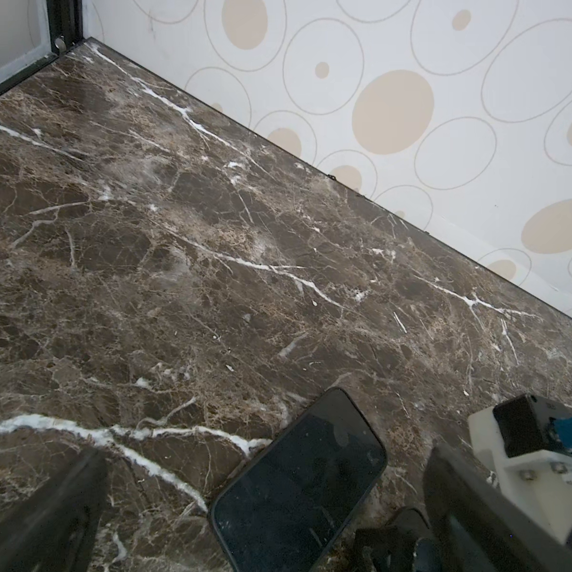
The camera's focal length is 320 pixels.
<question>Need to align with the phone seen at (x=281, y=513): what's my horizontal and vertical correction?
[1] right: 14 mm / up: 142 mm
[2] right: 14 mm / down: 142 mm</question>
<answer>2</answer>
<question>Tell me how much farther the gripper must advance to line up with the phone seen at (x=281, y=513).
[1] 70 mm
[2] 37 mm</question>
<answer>1</answer>
